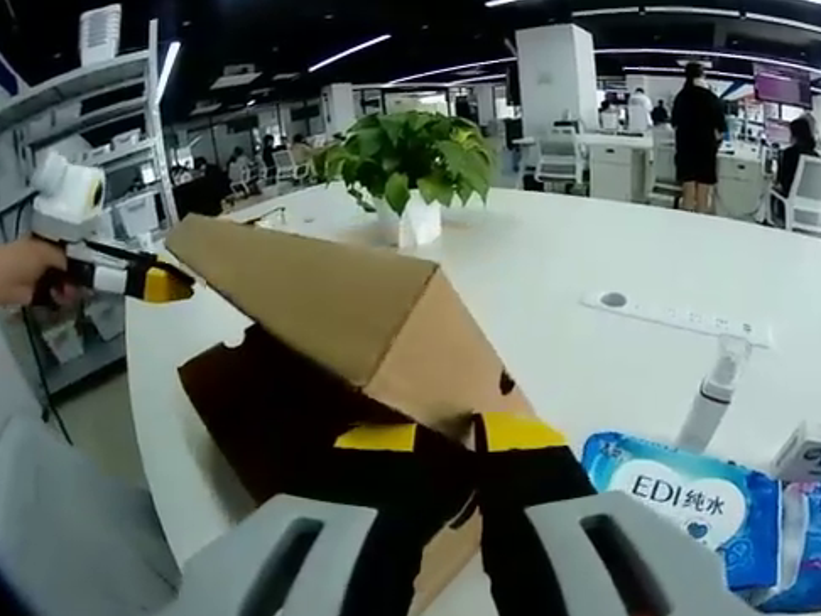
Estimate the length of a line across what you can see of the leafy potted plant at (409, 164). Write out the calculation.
Physical size ~ 23.8 cm
Endpoints: (368, 114), (444, 205)
Size in pixels = sqrt((444 - 368)**2 + (205 - 114)**2) = 119 px
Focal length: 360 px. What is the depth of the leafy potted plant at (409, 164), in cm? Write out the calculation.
Distance = focal length * physical size / size in pixels = 360 * 23.8 / 119 = 72.0 cm
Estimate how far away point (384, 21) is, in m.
4.085
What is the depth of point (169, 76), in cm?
363.6
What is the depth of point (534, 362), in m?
0.383
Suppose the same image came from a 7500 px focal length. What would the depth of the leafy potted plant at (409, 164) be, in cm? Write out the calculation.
Distance = focal length * physical size / size in pixels = 7500 * 23.8 / 119 = 1500.0 cm
